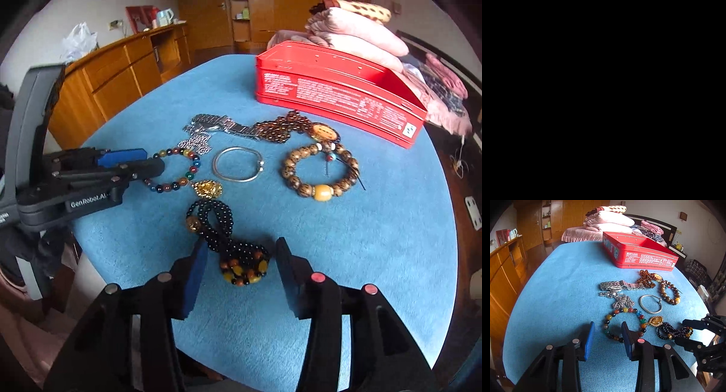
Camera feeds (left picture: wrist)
<question>How far is the surface at (273, 242) from me, looking through this camera?</question>
<answer>128 mm</answer>
<question>Is the surface at (91, 179) nearer than 200 mm to the camera or not? (yes/no)</question>
<answer>yes</answer>
<question>So how far away from us is the surface at (299, 169) in this picture?</question>
<answer>164 mm</answer>
<question>If I'm looking through this camera, how far away is the surface at (225, 86)?</question>
<answer>284 mm</answer>
<question>Depth to the surface at (241, 147), please.</question>
<answer>184 mm</answer>
<question>Could you estimate how far the surface at (388, 271) is from the camera?</question>
<answer>103 mm</answer>
<question>How far away from the viewer does the surface at (202, 68) sit?</question>
<answer>375 mm</answer>
